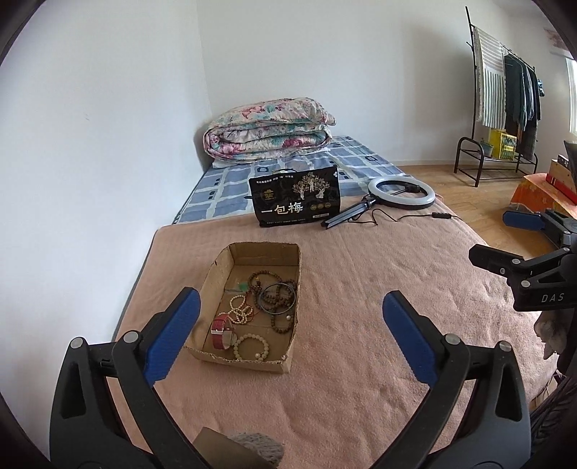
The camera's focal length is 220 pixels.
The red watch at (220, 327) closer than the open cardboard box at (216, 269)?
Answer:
yes
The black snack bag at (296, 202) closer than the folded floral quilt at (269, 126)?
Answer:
yes
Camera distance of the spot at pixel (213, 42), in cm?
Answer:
roughly 113.5 cm
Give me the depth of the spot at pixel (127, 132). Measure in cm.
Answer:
roughly 48.8 cm
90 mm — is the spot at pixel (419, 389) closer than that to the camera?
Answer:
no
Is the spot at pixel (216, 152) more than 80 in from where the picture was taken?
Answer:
no
